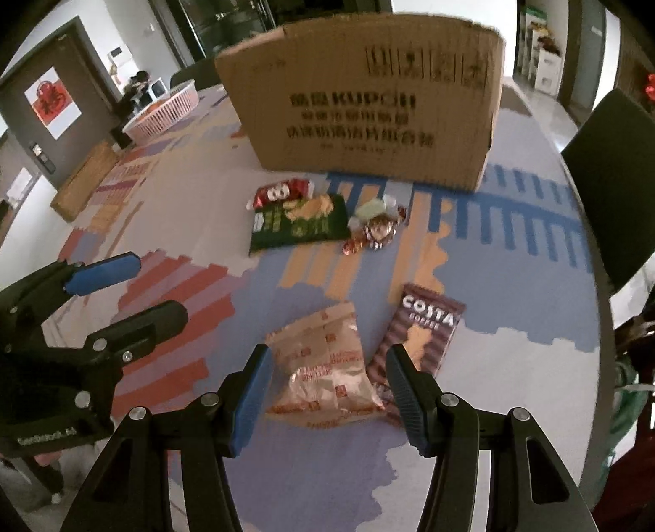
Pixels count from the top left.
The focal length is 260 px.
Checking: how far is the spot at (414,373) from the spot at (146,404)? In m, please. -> 0.231 meters
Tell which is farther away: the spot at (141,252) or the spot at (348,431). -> the spot at (141,252)
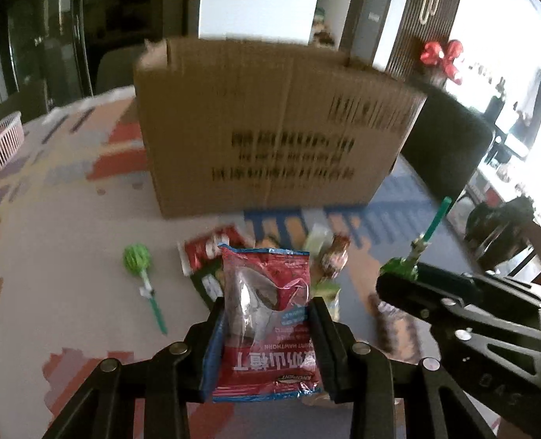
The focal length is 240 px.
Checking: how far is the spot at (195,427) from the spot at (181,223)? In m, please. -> 0.180 meters
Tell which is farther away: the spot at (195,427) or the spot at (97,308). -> the spot at (97,308)
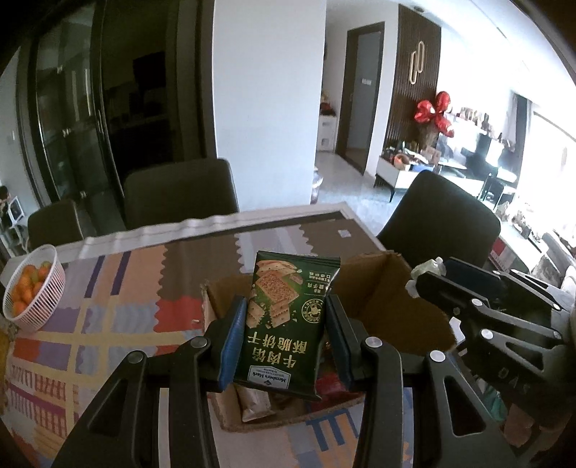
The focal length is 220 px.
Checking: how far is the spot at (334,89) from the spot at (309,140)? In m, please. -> 2.493 meters
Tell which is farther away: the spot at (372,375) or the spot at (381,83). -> the spot at (381,83)
